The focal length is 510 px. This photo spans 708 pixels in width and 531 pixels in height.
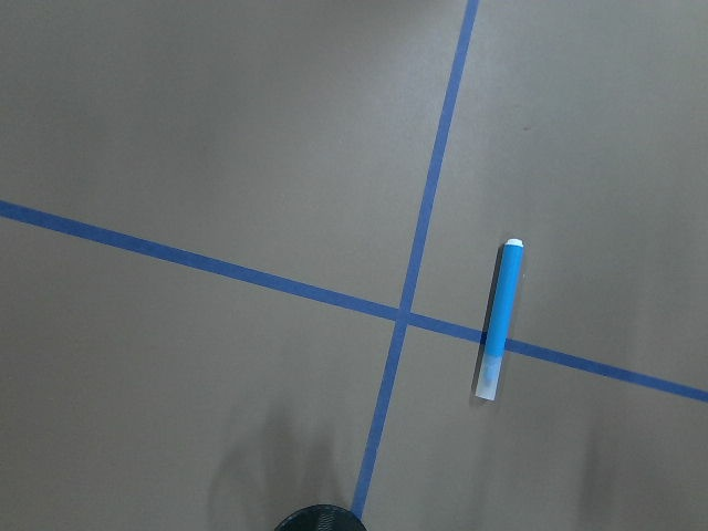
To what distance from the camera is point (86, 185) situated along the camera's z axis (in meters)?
0.35

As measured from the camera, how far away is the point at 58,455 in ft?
1.10

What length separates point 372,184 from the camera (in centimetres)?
40.6

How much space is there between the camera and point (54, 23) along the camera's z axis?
352mm

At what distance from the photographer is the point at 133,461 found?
34.6 cm

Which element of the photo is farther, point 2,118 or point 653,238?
point 653,238

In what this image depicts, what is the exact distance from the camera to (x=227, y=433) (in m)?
0.36

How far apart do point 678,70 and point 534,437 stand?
14.97 inches

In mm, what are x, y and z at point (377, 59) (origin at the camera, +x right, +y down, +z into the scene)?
(19, -168, 415)

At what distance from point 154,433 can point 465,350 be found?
0.24m

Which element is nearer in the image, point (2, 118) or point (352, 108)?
point (2, 118)

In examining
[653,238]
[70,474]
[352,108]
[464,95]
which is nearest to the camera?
[70,474]

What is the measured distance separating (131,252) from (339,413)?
18.9 cm

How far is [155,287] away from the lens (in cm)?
35.8

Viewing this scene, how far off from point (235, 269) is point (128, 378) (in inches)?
4.05

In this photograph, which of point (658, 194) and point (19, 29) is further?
point (658, 194)

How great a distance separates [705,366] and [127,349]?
0.51m

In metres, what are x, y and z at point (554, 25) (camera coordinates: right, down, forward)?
(0.181, -0.219, 0.463)

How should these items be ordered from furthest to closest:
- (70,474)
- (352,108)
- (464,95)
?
(464,95) > (352,108) > (70,474)

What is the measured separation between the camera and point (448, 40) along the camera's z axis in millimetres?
433

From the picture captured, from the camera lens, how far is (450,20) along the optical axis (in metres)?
0.43

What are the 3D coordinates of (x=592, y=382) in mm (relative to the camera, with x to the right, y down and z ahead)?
(208, 100, 448)

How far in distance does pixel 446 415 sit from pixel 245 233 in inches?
8.34
